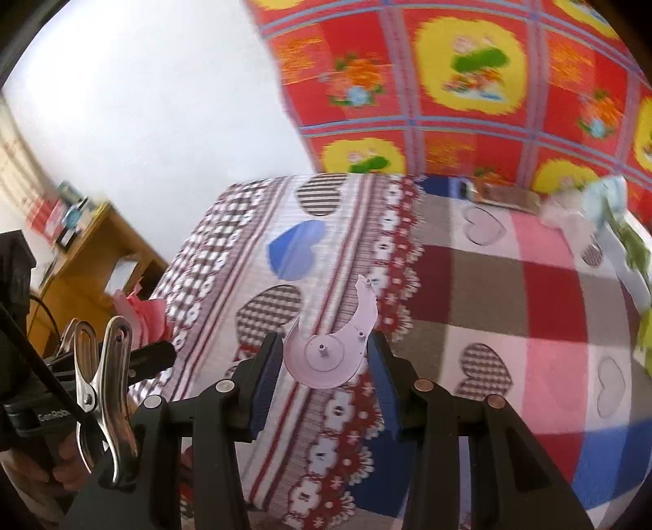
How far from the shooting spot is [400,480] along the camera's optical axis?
0.12 metres

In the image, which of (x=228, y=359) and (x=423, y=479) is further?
(x=228, y=359)

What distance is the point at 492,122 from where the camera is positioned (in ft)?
0.63

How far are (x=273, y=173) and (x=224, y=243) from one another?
14.5 cm

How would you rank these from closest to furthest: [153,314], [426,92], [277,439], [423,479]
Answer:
[423,479], [153,314], [277,439], [426,92]

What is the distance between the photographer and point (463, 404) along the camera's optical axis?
66mm

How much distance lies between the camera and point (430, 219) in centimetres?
24.7

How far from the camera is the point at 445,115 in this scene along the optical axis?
0.694 feet

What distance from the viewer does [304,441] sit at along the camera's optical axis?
0.526 ft

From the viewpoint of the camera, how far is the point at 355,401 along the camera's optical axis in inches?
6.70

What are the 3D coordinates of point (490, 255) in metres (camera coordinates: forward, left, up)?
(0.202, -0.154, 0.017)

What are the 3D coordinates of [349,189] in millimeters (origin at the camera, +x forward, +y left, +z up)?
(300, -27, 104)

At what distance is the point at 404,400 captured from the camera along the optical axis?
0.226ft

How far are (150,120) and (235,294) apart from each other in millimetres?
405

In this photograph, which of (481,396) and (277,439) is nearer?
(481,396)

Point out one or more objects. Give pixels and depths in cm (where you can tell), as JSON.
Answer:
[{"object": "cloth", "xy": [489, 293], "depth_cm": 18.4}, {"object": "red-and-yellow patterned hanging", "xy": [468, 81], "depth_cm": 16.5}, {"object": "wooden shelf", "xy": [90, 252]}]

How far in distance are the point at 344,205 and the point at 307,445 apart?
255mm
